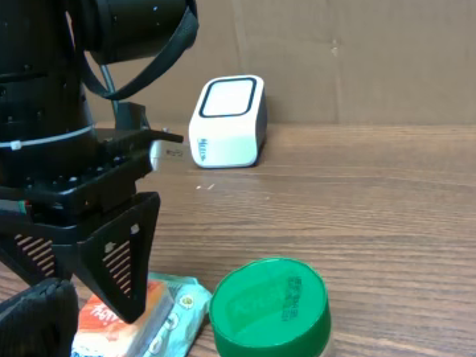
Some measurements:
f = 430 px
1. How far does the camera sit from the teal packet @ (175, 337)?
roughly 29.6 cm
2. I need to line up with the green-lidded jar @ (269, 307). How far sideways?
0.9 cm to the left
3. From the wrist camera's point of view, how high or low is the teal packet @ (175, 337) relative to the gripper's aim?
17.4 cm down
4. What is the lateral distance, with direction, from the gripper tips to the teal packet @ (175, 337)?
7.7 cm to the left
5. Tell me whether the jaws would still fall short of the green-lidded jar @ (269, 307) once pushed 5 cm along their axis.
yes
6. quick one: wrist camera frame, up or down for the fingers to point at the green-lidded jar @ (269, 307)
down
